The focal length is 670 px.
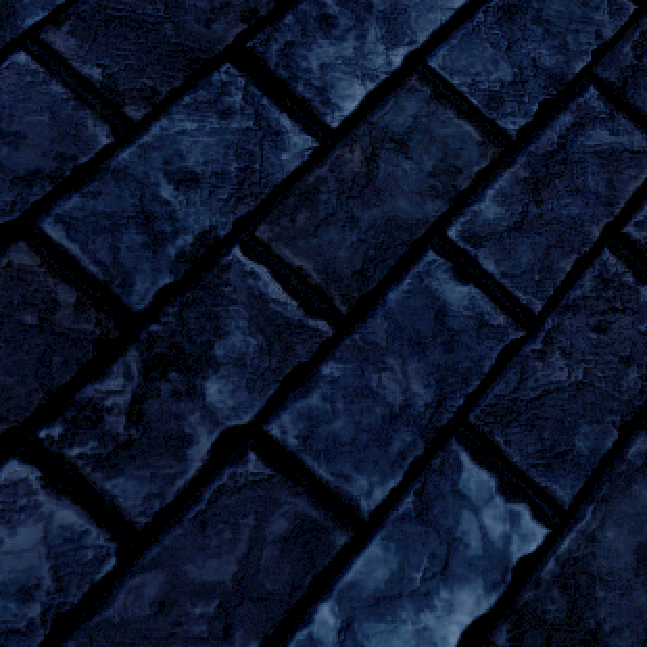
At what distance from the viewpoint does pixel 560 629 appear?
789 mm

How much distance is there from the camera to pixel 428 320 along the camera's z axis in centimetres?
89

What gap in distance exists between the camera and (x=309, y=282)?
878 mm

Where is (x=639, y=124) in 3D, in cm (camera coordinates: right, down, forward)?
(48, -30, 106)

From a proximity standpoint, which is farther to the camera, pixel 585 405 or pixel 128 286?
pixel 585 405

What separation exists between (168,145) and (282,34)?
0.24 m

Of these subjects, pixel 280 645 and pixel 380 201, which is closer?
pixel 280 645

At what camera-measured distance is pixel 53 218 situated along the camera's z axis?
0.84 m

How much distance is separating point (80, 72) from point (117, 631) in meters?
0.70

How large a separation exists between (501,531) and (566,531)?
89mm

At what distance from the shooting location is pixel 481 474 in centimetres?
84

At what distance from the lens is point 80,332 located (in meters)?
0.80

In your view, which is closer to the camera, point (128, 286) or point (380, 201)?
point (128, 286)

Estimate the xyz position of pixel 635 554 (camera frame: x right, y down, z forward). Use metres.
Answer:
(0.40, 0.30, 0.84)

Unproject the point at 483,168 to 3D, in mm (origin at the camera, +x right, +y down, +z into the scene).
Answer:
(227, -215, 984)

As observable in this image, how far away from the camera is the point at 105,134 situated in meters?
0.89

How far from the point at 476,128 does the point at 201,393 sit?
1.82 feet

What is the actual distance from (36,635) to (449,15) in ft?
3.30

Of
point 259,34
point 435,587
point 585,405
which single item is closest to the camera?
point 435,587

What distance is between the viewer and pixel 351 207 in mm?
925

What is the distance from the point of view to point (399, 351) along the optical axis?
2.85 feet

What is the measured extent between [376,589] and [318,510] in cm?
12

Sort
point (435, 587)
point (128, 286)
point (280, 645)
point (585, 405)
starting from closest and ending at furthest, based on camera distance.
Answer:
1. point (280, 645)
2. point (435, 587)
3. point (128, 286)
4. point (585, 405)
